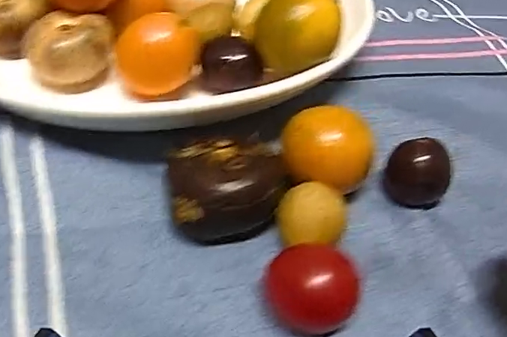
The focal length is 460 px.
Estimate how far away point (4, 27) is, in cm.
21.1
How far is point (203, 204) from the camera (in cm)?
16.1
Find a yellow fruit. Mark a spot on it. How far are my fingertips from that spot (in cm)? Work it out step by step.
Where the fingertips would meet: pixel (232, 325), depth ≈ 13.1 cm
Yellow fruit: pixel (298, 29), depth ≈ 18.0 cm
Ahead = object depth - fingertip depth = 18.0 - 13.1 = 4.9 cm
Right of the fingertips ≈ 2.7 cm
Down from the fingertips ≈ -10.8 cm
Distance = √(ahead² + right² + down²) = √(4.9² + 2.7² + (-10.8)²) = 12.2 cm
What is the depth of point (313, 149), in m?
0.170
